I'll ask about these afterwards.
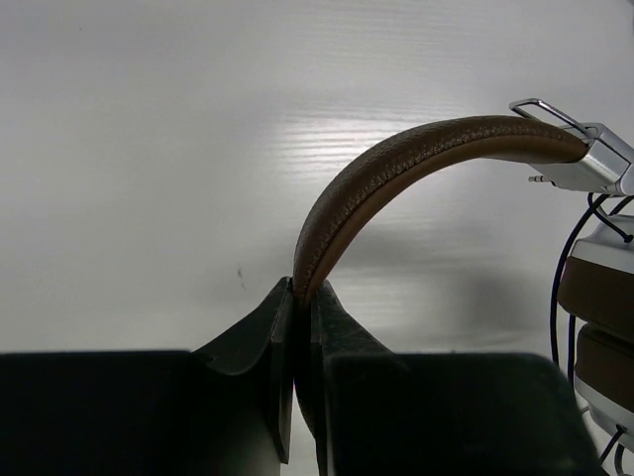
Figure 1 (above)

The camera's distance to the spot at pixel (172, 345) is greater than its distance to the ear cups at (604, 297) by 0.076 meters.
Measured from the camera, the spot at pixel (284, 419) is 0.093 meters away.
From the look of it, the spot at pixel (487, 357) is 0.034 meters from the camera.
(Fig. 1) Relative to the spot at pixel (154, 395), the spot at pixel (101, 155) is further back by 0.193 meters.
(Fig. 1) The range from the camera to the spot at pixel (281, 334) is 0.091 meters.
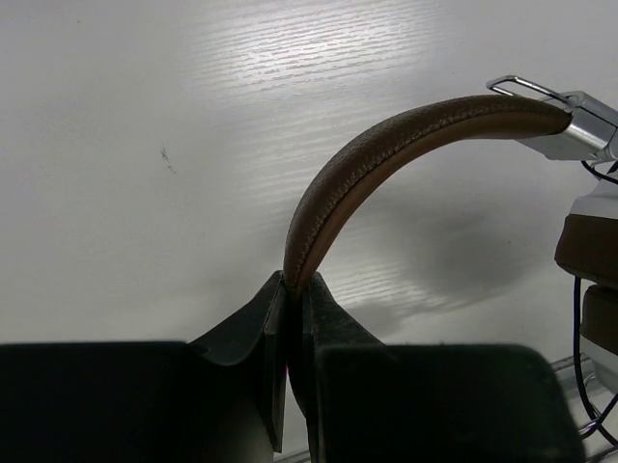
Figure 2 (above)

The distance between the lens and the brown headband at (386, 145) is 0.114 meters.
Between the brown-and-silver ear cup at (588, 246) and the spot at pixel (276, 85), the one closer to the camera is the brown-and-silver ear cup at (588, 246).
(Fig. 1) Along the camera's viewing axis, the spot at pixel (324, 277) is 0.120 meters out.
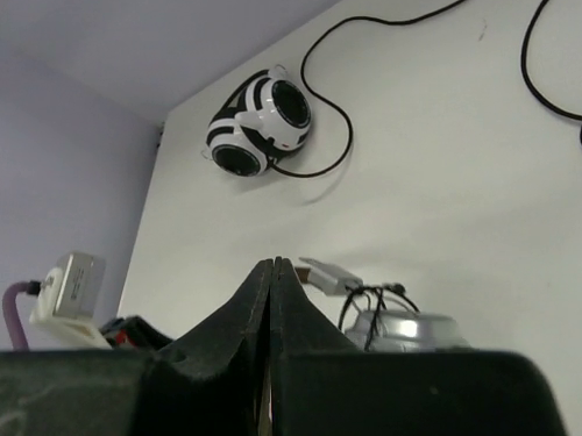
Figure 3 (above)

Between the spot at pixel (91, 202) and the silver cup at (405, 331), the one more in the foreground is the silver cup at (405, 331).
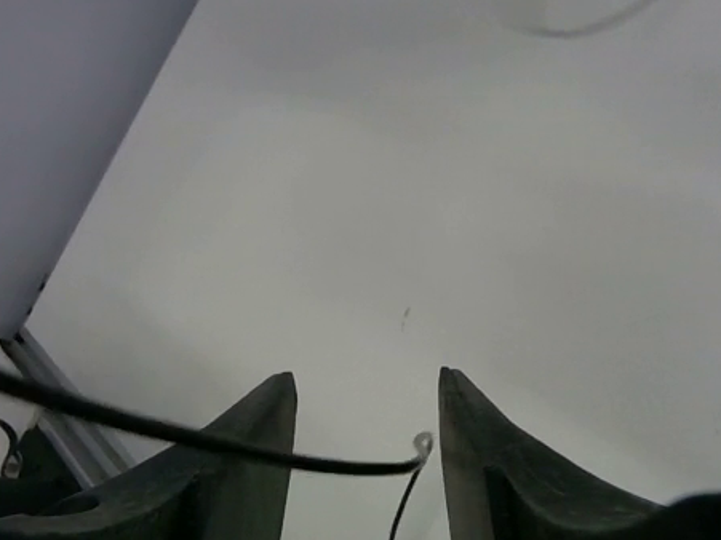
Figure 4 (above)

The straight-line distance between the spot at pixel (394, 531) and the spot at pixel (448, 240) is 0.161 meters.
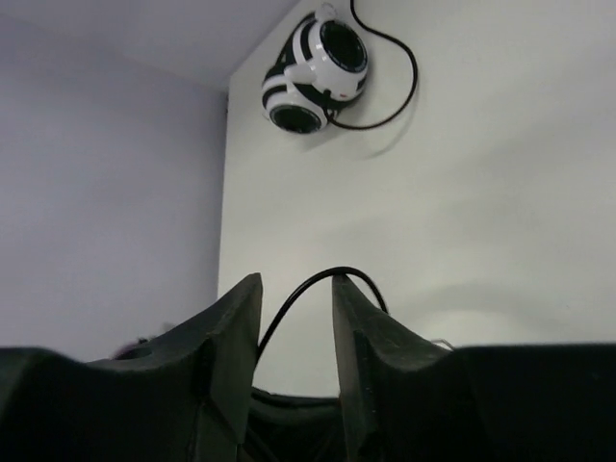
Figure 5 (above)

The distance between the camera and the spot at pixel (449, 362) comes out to 0.034 meters.
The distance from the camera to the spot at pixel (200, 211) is 0.816 meters.
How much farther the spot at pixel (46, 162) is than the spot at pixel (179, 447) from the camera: 0.599 meters.
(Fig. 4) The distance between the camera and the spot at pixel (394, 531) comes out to 0.316 meters.
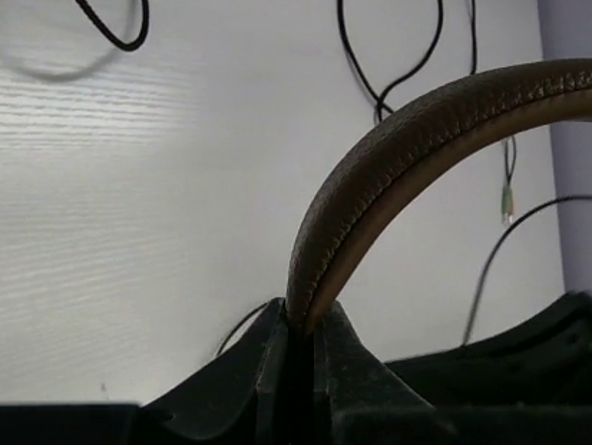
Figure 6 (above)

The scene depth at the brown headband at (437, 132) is 0.112 meters.
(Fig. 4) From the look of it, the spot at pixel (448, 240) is 0.363 meters from the camera.
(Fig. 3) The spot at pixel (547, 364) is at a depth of 0.319 meters.
